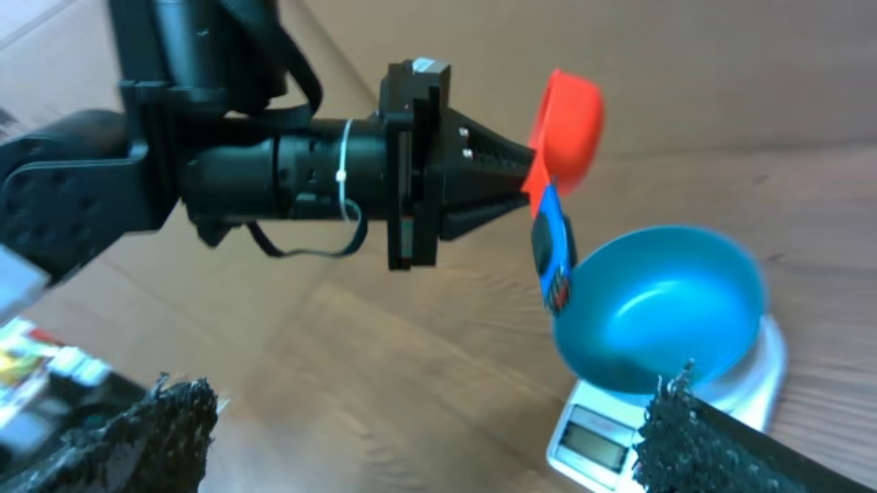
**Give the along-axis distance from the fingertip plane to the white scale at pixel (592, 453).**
Looks like 21 cm.

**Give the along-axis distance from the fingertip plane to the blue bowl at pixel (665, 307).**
Looks like 29 cm.

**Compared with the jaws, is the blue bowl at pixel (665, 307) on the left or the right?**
Pretty sure it's right.

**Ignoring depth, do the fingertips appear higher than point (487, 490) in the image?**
Yes.

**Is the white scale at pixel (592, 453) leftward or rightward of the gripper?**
Confirmed: right.

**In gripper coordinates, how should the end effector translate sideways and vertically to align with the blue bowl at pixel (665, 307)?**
It's 22 cm right and 16 cm down in the gripper's frame.

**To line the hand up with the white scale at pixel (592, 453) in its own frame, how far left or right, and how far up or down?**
Move 14 cm right and 27 cm down.

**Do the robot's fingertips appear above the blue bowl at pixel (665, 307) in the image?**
No.

